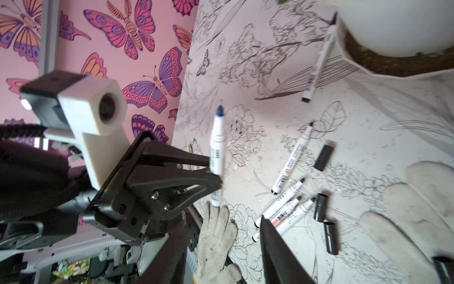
If only the gripper can be moved, which way, right or left, should it go in the camera image to line up with the short glossy black cap at (322, 198)?
[a] right
[b] left
[a]

From which side should air be blown at the short glossy black cap at (322, 198) to move it away from the photo's middle, left or right?
[a] left
[b] right
[a]

